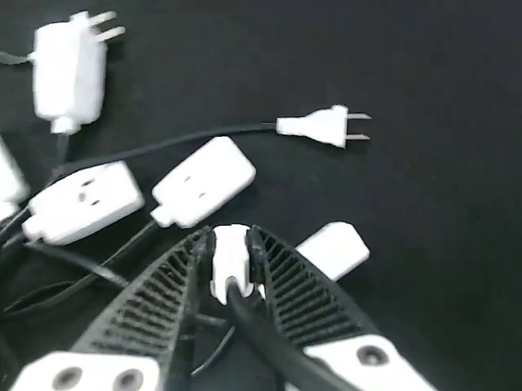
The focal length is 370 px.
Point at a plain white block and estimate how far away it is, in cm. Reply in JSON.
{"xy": [330, 248], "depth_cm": 19.0}
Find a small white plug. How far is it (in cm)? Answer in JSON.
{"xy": [231, 261], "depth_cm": 12.1}
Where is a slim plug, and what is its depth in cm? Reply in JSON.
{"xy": [321, 126], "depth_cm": 22.4}
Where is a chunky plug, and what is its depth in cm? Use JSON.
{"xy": [68, 53], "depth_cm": 21.5}
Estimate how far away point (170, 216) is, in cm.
19.4
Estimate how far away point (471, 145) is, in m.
0.238
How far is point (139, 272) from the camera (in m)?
0.201
